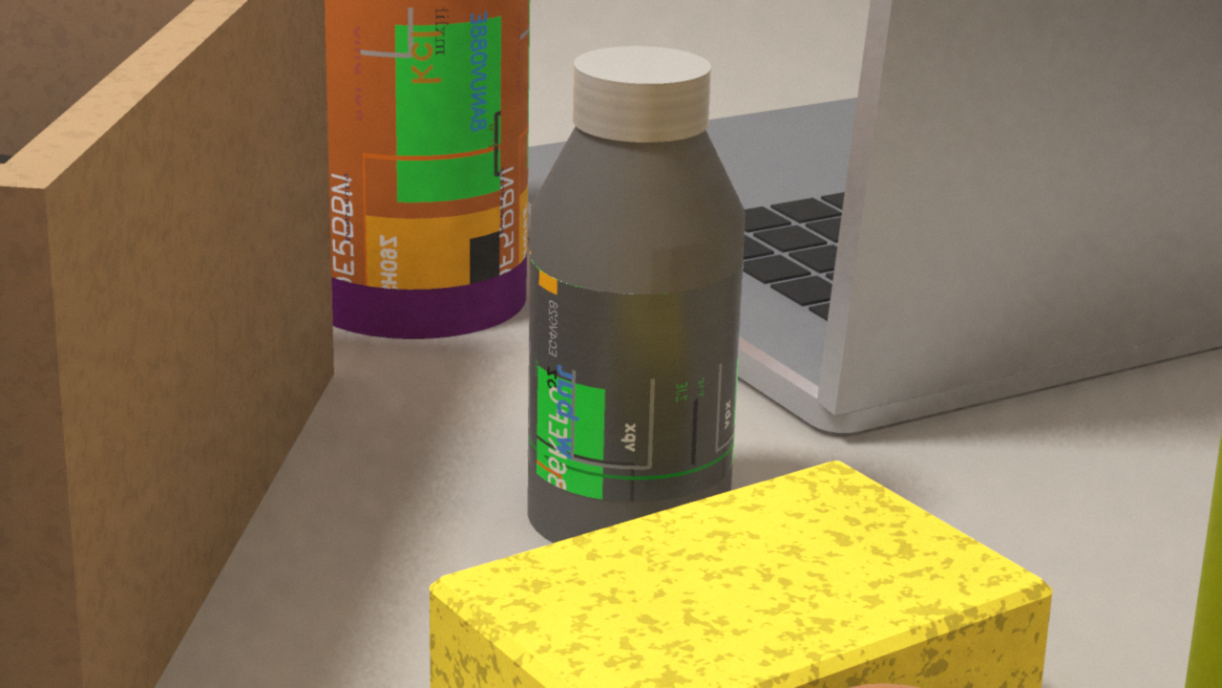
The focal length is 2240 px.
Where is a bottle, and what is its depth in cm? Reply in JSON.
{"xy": [633, 300], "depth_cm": 48.5}
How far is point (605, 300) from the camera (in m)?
0.486
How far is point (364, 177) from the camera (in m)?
0.610
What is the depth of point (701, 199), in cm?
48.6
